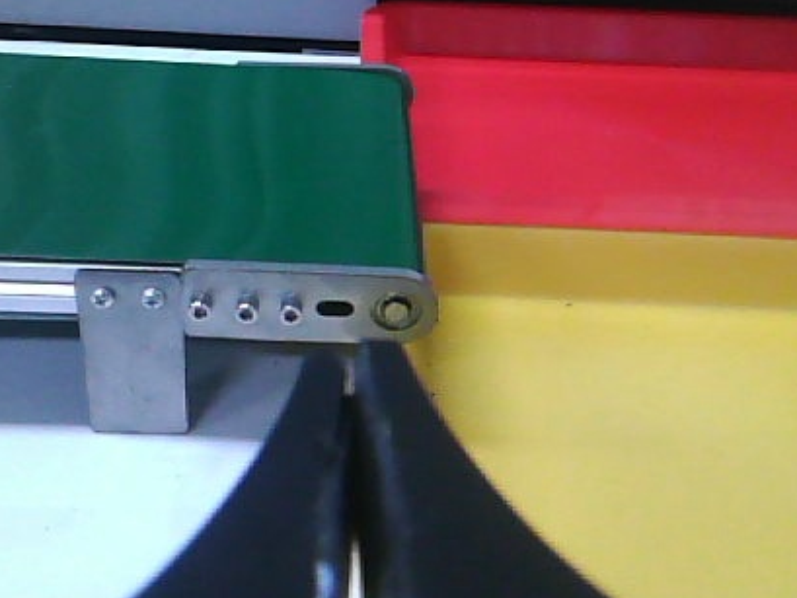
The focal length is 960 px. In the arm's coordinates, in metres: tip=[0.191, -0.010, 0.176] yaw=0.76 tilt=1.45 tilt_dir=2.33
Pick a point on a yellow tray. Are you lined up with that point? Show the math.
Yellow tray: at (729, 423)
Going straight down, the gripper lands: below the image
Offset right in the image ≈ 0.131 m
Offset up in the image ≈ 0.173 m
Image right, in the arm's axes = (cos(yaw), sin(yaw)) = (cos(0.76), sin(0.76)) = (0.725, 0.689)
Image up, in the arm's axes = (-sin(yaw), cos(yaw)) = (-0.689, 0.725)
Move = offset right · image right + offset up · image up = 0.131 · (0.725, 0.689) + 0.173 · (-0.689, 0.725) = (-0.024, 0.216) m
Goal = tip + move = (0.191, -0.010) + (-0.024, 0.216) = (0.167, 0.206) m
Distance to move = √((-0.024)² + 0.216²) = 0.217 m
Lined up (within 0.02 m)? 0.217 ≥ 0.02, so no
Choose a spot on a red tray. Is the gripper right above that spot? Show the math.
Red tray: at (560, 117)
Going straight down, the gripper lands: below the image
Offset right in the image ≈ 0.115 m
Offset up in the image ≈ 0.407 m
Image right, in the arm's axes = (cos(yaw), sin(yaw)) = (cos(0.76), sin(0.76)) = (0.725, 0.689)
Image up, in the arm's axes = (-sin(yaw), cos(yaw)) = (-0.689, 0.725)
Move = offset right · image right + offset up · image up = 0.115 · (0.725, 0.689) + 0.407 · (-0.689, 0.725) = (-0.197, 0.374) m
Goal = tip + move = (0.191, -0.010) + (-0.197, 0.374) = (-0.006, 0.364) m
Distance to move = √((-0.197)² + 0.374²) = 0.423 m
Lined up (within 0.02 m)? 0.423 ≥ 0.02, so no
